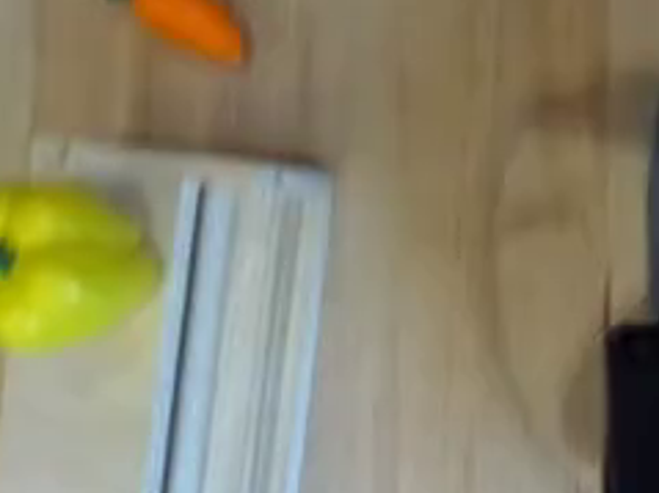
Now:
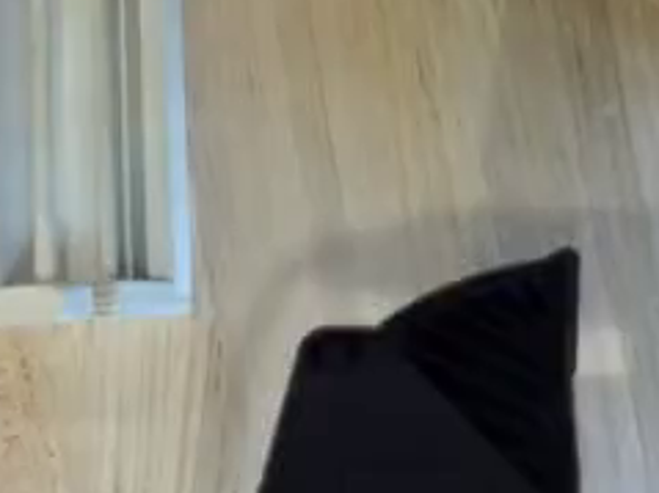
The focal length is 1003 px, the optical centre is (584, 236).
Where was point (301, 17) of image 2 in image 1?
[394, 407]
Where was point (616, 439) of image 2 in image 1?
out of view
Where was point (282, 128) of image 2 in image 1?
[367, 483]
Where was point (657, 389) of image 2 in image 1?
out of view
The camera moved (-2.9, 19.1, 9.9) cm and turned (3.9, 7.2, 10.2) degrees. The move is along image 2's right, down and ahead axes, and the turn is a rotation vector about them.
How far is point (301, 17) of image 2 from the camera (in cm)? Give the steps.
In image 1: (394, 407)
Lens distortion: small
Without the rotation = (394, 407) rotated by (-3.9, -7.2, -10.2) degrees = (298, 529)
Shift in y = 529 - 17 = 512 px
Pixels from centre = 529 - 236 = 293 px
Depth = (focal length * move down - pixels from centre * move ahead) / shift = (1003 * 19.1 - 293 * 9.9) / 512 = (19157.3 - 2900.7) / 512 = 16256.6 / 512 = 31.8 cm
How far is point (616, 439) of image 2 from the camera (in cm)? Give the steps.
In image 1: out of view, so can't triangulate
Estimated depth ≈ 30.0 cm
